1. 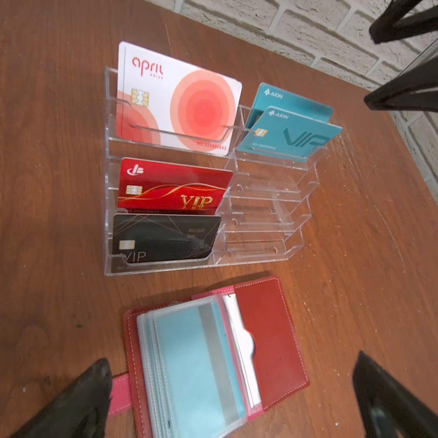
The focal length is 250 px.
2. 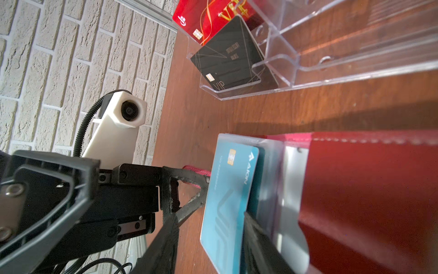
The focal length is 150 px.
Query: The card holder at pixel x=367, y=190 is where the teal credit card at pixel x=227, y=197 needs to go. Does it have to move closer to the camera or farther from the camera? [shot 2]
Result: closer
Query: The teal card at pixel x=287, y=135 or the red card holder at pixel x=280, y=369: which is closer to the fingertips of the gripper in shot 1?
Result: red card holder
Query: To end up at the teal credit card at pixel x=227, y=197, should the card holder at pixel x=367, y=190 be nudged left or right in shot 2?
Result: left
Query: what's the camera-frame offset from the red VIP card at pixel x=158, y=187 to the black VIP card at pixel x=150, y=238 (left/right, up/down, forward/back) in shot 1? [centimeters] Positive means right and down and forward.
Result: (-0.8, 3.7, 0.7)
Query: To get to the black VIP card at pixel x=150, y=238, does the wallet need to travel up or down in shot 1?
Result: up
